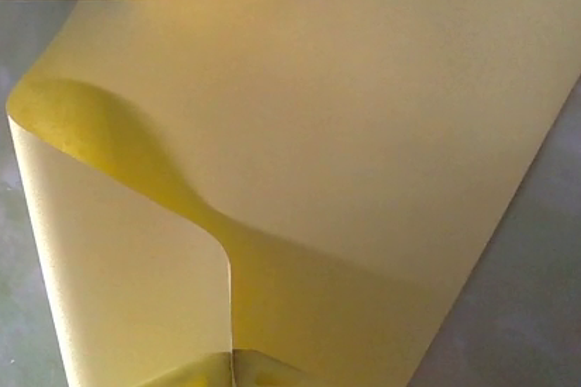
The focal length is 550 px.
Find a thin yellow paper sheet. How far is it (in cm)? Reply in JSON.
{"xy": [328, 132], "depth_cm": 10.0}
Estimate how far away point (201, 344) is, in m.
0.11
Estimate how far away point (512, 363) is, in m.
0.09
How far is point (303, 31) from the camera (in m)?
0.10
